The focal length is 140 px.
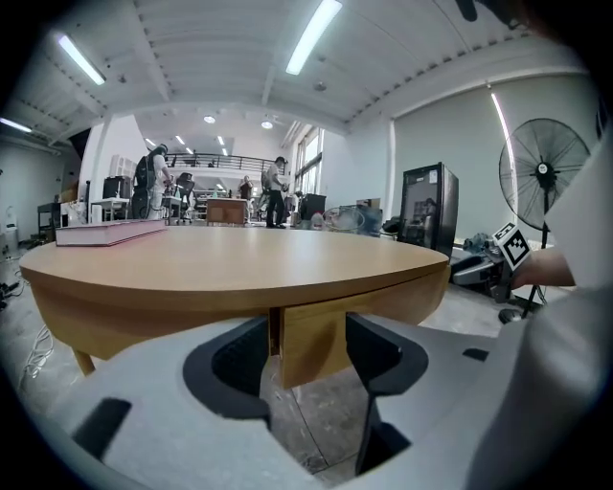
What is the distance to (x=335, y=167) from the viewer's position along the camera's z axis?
3.442 metres

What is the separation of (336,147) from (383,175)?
1.875 meters

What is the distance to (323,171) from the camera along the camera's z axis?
401.2 cm

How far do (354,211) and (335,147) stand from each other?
247.9 cm

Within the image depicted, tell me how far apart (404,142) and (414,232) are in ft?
6.317

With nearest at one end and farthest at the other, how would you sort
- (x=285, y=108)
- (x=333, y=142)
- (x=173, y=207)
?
(x=173, y=207) → (x=285, y=108) → (x=333, y=142)

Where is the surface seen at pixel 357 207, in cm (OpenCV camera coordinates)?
(74.9, -50.7, 198.8)

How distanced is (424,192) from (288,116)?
290.1 centimetres

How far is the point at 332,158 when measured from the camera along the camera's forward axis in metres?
3.531

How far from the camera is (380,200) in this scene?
224.8cm

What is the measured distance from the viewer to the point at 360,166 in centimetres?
263.7

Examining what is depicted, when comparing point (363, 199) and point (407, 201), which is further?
point (363, 199)

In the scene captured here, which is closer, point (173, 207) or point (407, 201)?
point (407, 201)

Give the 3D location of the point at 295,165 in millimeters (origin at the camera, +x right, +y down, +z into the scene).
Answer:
(-515, -3815, 6611)

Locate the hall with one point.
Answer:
(277, 190)

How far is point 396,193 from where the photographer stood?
7.004 feet

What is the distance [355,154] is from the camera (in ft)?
8.962

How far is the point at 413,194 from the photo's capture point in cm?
105.8
